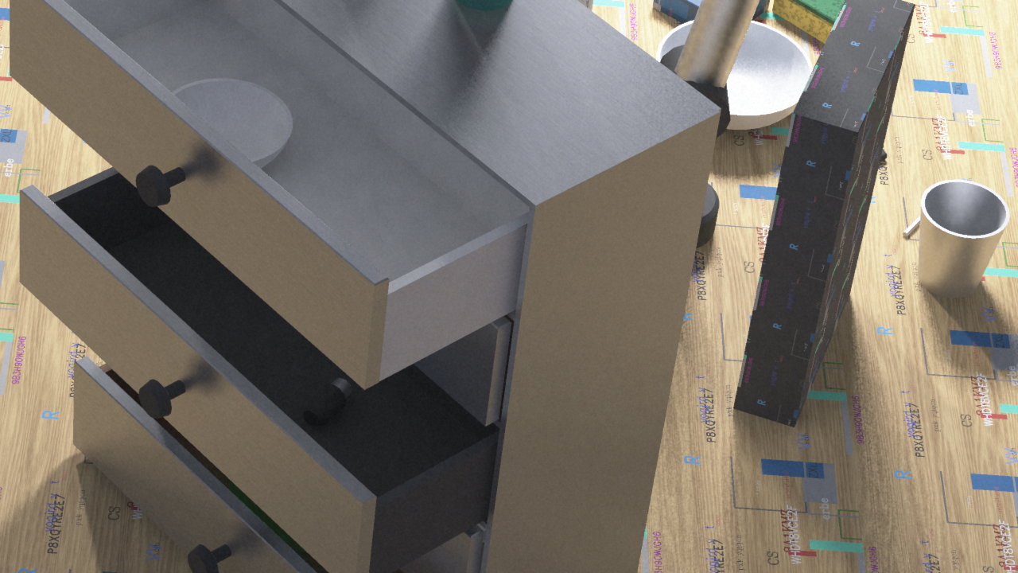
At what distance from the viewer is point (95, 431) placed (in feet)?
8.35

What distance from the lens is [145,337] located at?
7.566 ft

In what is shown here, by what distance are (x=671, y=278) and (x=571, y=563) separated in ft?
0.84

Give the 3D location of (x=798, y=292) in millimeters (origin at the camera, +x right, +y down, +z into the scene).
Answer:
(228, 5, 2595)

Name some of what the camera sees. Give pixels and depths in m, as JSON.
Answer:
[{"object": "cup", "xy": [958, 235], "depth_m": 2.765}]

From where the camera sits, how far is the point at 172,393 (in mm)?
2285

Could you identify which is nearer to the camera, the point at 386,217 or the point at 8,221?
the point at 386,217

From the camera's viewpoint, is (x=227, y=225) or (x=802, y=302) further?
(x=802, y=302)

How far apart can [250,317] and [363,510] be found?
11.50 inches

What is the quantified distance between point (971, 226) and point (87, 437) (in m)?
0.79

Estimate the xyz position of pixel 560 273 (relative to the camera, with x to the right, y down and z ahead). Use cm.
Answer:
(3.4, -0.9, 215.7)

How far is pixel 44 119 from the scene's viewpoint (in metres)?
2.88

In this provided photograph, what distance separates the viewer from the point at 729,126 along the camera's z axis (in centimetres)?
293.0

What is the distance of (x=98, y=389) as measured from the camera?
2.51 metres

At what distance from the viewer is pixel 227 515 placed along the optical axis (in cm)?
243.1

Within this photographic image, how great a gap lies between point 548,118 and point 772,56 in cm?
89.1

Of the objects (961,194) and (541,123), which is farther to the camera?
(961,194)

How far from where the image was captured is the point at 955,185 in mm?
2819
